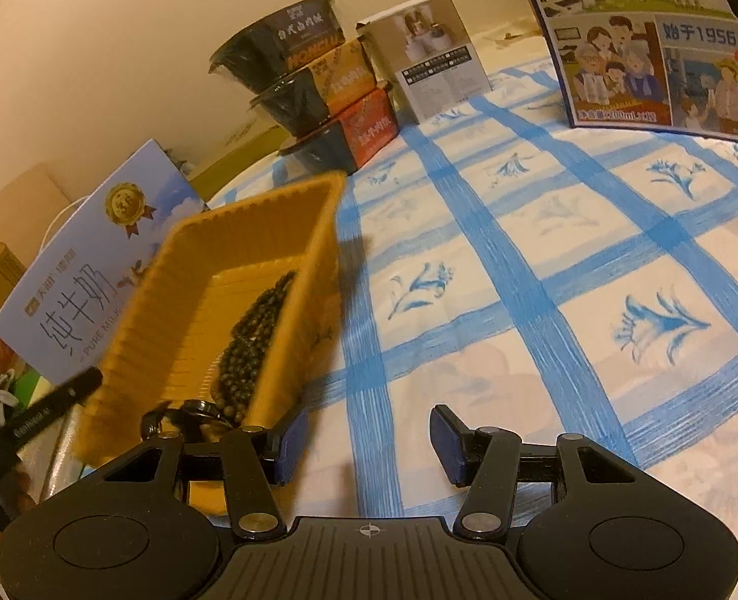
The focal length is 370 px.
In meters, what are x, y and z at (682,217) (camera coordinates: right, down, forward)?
(0.223, -0.063, 0.197)

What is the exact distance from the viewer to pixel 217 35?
85.3 cm

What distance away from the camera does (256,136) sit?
2.548 ft

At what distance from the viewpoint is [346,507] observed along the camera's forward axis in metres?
0.18

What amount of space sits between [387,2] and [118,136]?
0.95 metres

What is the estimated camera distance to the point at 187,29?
819mm

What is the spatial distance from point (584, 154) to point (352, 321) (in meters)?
0.27

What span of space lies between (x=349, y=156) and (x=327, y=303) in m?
0.28

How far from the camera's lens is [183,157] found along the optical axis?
1077 millimetres

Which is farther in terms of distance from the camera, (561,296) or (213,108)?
(213,108)

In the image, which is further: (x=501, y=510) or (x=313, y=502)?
(x=313, y=502)

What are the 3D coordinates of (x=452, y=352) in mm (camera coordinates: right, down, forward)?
(51, 31, 226)

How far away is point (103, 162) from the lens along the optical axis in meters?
1.03

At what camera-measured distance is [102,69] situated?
82.3 centimetres

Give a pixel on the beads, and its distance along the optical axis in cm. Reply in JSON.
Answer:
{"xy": [253, 336], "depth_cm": 28.2}

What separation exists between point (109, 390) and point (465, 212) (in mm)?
345

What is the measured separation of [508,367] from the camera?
0.653 feet

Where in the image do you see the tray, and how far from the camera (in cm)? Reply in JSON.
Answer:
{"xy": [146, 296], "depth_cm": 31.9}

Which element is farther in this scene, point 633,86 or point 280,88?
point 280,88
